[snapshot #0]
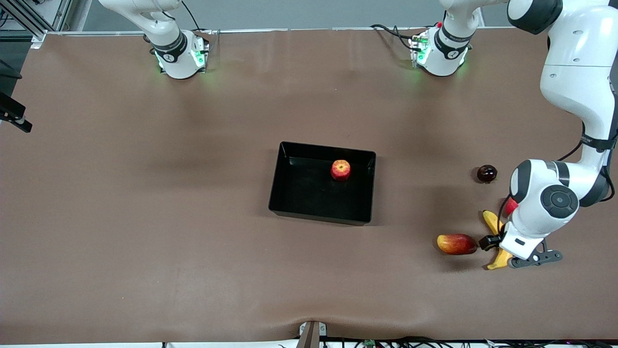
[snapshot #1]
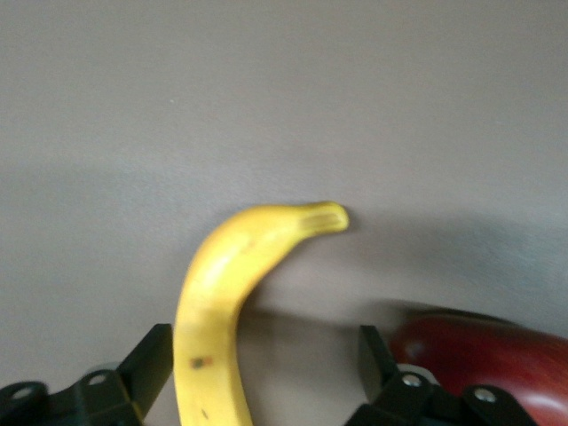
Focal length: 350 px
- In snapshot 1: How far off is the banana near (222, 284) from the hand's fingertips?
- 3.9 cm
